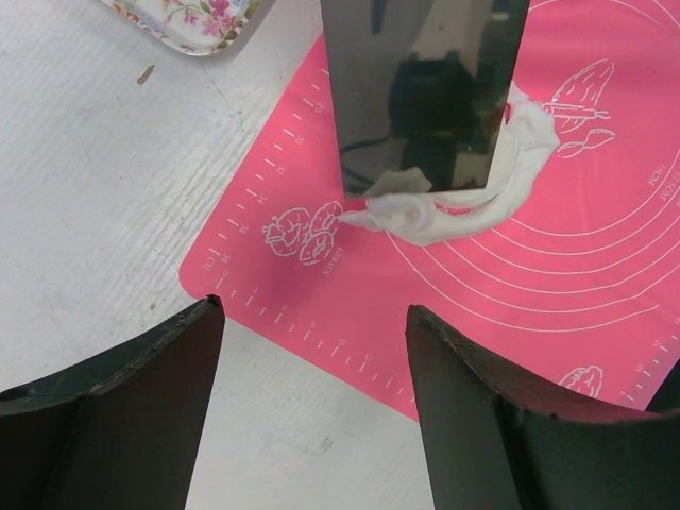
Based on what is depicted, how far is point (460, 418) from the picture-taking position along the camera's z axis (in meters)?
0.089

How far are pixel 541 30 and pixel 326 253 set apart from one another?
6.83 inches

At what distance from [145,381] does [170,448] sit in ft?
0.081

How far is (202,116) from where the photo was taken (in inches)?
9.59

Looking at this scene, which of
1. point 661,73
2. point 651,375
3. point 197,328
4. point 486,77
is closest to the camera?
point 197,328

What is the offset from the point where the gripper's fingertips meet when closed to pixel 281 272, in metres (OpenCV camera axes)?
(-0.024, -0.009, 0.110)

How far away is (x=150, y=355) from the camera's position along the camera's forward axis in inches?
3.73

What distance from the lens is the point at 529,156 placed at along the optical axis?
0.263m

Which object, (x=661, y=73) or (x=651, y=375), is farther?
(x=651, y=375)

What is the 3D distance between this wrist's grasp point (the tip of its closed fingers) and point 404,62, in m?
0.117

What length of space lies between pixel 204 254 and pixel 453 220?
0.140m

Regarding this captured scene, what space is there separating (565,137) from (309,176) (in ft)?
0.498

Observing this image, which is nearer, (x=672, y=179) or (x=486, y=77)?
(x=486, y=77)

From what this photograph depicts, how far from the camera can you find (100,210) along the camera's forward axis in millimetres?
242

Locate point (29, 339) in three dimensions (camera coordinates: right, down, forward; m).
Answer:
(-0.170, 0.046, 0.244)

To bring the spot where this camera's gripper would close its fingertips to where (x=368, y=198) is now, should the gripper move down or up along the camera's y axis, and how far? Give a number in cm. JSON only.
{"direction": "up", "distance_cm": 4.9}

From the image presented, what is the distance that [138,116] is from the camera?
0.239 metres

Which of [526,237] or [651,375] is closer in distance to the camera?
[526,237]

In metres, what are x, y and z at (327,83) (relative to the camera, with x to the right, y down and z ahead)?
(-0.007, -0.093, 0.250)

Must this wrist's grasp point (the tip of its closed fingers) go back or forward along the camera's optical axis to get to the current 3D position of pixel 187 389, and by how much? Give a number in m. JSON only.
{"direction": "back", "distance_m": 0.033}

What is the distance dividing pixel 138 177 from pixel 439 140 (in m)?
0.157

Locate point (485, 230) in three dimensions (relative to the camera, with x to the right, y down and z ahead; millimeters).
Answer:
(85, -15, 272)

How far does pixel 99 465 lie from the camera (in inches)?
2.83

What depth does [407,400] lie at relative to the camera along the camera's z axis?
279 millimetres

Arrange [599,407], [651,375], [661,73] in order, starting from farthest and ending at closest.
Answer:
[651,375] → [661,73] → [599,407]

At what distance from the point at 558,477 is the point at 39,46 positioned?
0.283 metres

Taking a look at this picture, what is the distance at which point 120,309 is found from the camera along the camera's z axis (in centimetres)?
24.9
